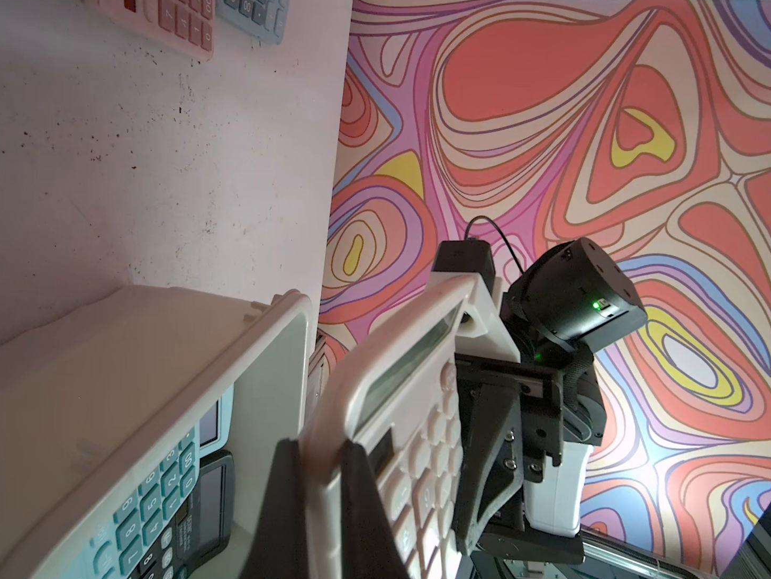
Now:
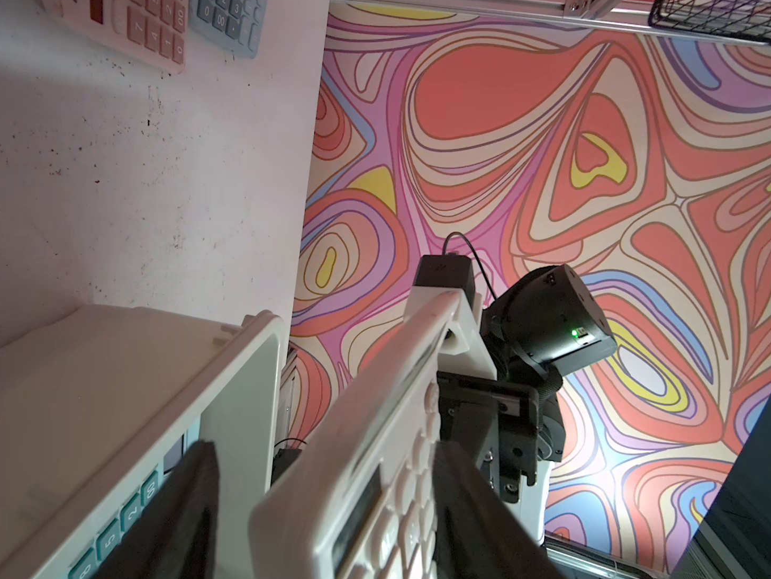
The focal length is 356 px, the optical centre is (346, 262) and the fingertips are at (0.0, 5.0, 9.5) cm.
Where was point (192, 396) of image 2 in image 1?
[224, 366]
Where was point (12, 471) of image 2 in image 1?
[64, 426]
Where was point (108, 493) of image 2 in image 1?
[149, 448]
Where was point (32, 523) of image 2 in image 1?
[82, 471]
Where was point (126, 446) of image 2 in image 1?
[165, 408]
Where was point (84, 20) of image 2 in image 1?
[119, 9]
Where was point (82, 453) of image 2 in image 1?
[126, 412]
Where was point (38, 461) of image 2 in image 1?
[87, 418]
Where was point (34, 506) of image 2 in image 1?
[83, 457]
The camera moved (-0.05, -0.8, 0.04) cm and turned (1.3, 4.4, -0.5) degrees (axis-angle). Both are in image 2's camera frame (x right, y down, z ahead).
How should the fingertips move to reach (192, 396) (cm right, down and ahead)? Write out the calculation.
Match in image 1: (224, 366)
Lens distortion: small
With the camera's turn undone = (224, 366) rotated by (-1.3, -4.4, 0.5) degrees = (191, 377)
Parallax in y = 377 - 396 = -19 px
Pixels from centre = 377 - 262 = 115 px
Depth = (focal length * move down - pixels from centre * move ahead) / parallax = (356 * (-0.8) - 115 * 0.04) / (-19) = (-284.8 - 4.6) / (-19) = -289.4 / (-19) = 15.2 cm
Right of the camera: about -6.6 cm
Down from the camera: about 5.4 cm
From the fingertips = (right, down, depth) - fingertips = (-6.6, 5.4, 15.2) - (0.0, 5.0, 9.5) = (-6.6, 0.4, 5.7) cm
Between the fingers? no
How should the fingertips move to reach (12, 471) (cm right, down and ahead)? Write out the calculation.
Match in image 1: (64, 426)
Lens distortion: small, but non-square pixels can throw off triangulation
Depth: about 13.0 cm
Right of the camera: about -12.3 cm
Down from the camera: about 7.2 cm
From the fingertips = (right, down, depth) - fingertips = (-12.3, 7.2, 13.0) - (0.0, 5.0, 9.5) = (-12.3, 2.2, 3.5) cm
Between the fingers? no
